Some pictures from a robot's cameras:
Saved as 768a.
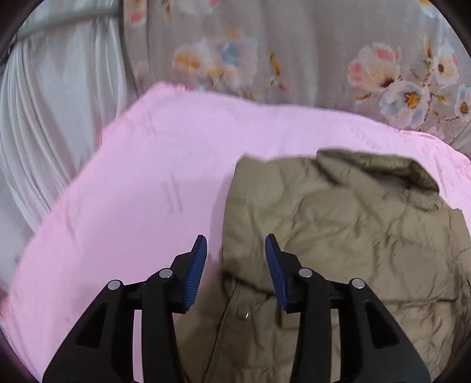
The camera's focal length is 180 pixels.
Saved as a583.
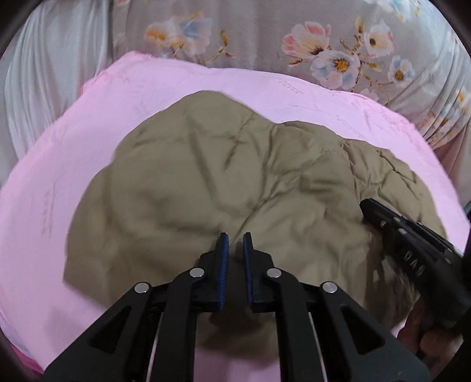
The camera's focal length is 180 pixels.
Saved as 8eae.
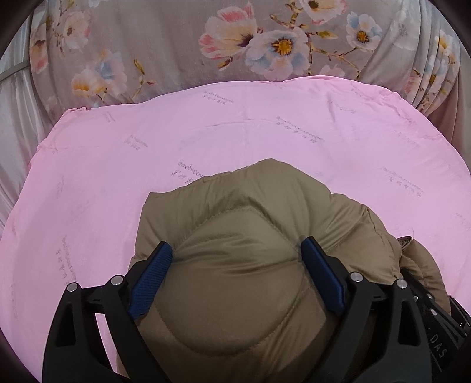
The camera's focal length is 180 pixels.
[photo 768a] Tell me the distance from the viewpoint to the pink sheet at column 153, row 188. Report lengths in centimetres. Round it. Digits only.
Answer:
29
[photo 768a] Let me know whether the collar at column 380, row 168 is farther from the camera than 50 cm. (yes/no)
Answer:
no
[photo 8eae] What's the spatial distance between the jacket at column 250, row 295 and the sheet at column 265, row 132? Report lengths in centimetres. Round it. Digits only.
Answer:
29
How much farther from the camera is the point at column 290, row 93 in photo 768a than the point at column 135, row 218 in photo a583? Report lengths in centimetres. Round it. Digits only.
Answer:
36
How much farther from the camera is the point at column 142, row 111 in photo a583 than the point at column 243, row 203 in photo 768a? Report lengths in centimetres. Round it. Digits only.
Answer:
12
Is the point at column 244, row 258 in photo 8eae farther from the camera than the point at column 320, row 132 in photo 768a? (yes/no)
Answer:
no
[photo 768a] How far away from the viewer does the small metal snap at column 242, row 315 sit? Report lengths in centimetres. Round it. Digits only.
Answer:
13
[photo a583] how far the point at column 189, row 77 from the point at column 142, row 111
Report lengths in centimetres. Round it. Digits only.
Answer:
23
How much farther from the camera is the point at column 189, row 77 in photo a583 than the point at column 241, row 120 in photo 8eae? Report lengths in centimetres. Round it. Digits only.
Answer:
9
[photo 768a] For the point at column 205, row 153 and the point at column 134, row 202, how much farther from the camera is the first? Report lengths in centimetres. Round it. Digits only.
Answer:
7
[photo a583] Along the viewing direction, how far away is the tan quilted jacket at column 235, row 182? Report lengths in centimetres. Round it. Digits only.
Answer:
14
